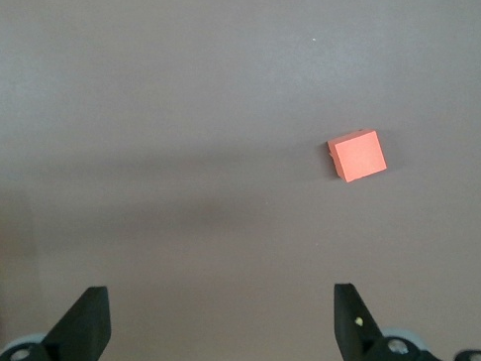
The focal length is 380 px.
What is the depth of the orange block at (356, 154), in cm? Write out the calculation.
True size ≈ 6.9 cm
Opposite edges: (334, 162), (380, 147)
Apparent size = sqrt((380 - 334)^2 + (162 - 147)^2) = 48 px
Distance = focal length * true size / apparent size = 380 * 6.9 / 48 = 54.6 cm
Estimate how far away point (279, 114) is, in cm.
60.9
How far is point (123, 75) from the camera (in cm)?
60.7
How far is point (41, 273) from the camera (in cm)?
65.3
